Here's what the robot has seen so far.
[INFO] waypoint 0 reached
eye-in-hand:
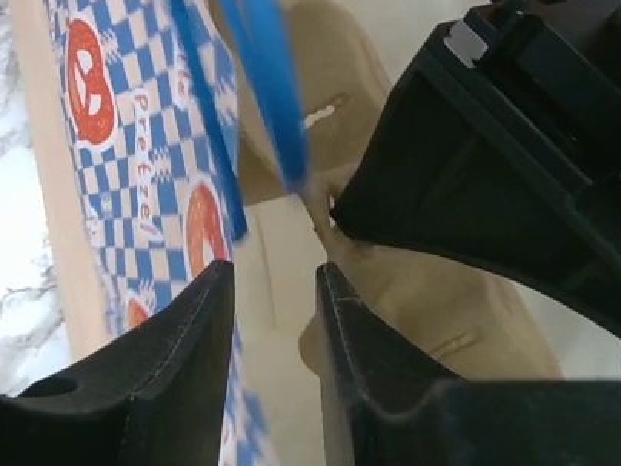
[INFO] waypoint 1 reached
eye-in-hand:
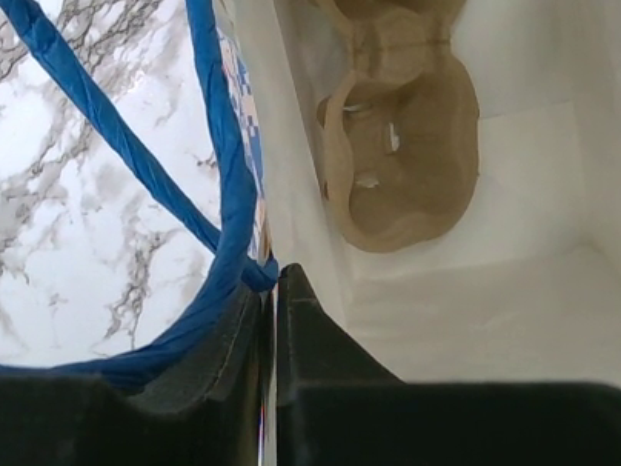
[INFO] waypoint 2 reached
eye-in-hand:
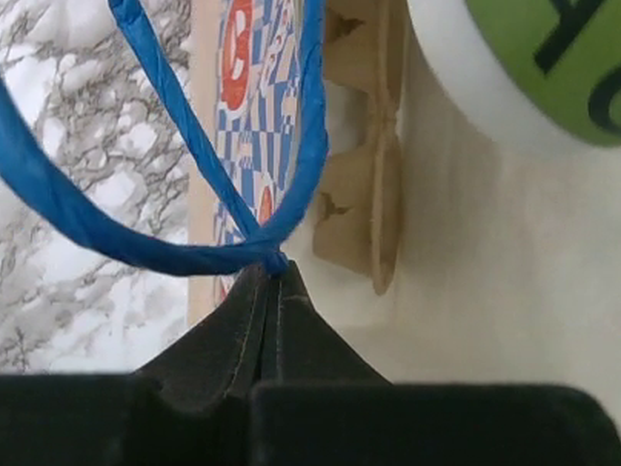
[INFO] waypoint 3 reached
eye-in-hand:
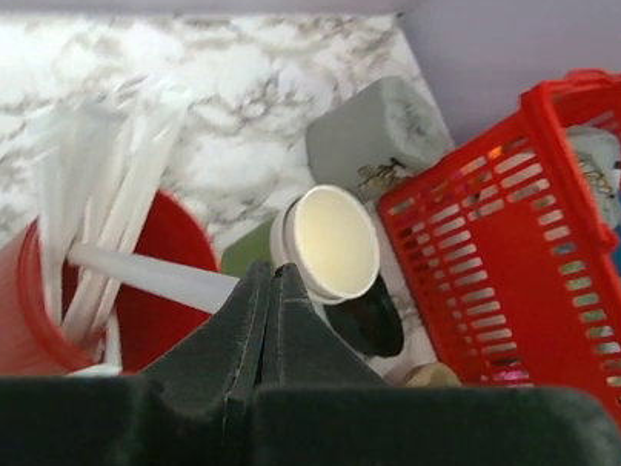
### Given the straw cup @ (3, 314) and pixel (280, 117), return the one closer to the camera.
The straw cup @ (3, 314)

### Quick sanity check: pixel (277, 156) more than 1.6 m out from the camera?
No

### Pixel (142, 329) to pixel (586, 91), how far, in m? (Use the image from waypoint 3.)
0.530 m

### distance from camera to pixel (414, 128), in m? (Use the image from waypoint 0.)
0.159 m

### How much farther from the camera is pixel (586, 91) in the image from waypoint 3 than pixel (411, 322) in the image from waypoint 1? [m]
0.268 m

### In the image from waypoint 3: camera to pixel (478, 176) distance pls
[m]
0.604 m

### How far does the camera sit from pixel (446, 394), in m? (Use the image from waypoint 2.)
0.034 m

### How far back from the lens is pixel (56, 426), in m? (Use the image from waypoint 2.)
0.033 m

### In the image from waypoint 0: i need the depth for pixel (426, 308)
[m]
0.236 m

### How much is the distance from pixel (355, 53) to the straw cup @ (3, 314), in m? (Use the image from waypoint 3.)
0.605 m

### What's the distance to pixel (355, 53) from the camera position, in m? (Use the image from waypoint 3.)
0.792 m

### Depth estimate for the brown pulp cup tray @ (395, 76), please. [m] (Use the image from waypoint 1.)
0.308 m

